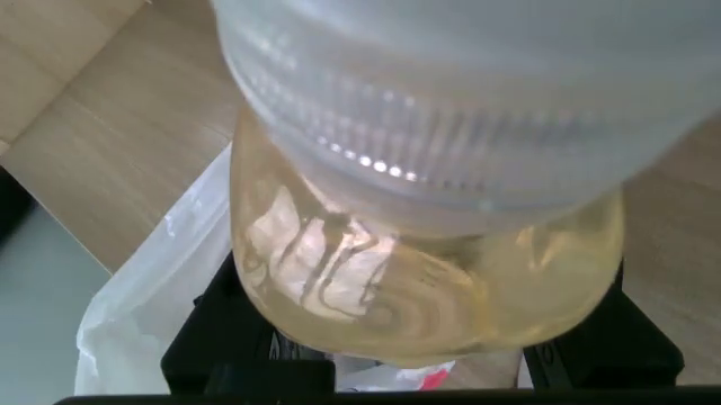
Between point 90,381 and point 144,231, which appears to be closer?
point 90,381

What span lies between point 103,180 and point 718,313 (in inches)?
24.55

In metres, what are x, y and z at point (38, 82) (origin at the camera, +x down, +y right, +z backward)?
(-0.174, -0.469, -0.533)

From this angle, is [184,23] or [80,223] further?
[184,23]

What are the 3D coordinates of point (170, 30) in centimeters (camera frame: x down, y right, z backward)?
(-26.1, -28.9, -55.8)

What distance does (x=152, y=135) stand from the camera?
47.4 cm

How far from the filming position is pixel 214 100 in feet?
1.546

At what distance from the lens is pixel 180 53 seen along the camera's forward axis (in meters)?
0.530

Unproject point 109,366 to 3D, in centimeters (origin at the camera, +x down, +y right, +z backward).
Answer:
(12.6, -19.0, -27.7)

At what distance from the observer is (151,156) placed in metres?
0.458

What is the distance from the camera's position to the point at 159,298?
30.4 cm

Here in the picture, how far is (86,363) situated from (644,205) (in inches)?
17.70

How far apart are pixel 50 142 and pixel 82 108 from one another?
0.065m

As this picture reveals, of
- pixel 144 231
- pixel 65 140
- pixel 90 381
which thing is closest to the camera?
pixel 90 381

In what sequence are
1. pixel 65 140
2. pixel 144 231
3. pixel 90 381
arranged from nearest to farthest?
1. pixel 90 381
2. pixel 144 231
3. pixel 65 140

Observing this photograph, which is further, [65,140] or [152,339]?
[65,140]

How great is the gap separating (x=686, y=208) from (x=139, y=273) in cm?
43.7

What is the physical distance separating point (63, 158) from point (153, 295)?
1.113ft

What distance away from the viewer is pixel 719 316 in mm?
257

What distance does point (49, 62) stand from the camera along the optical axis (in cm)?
53.1

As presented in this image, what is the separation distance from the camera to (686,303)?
0.869 feet

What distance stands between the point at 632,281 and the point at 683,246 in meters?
0.047

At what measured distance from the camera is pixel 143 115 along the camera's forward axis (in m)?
0.494
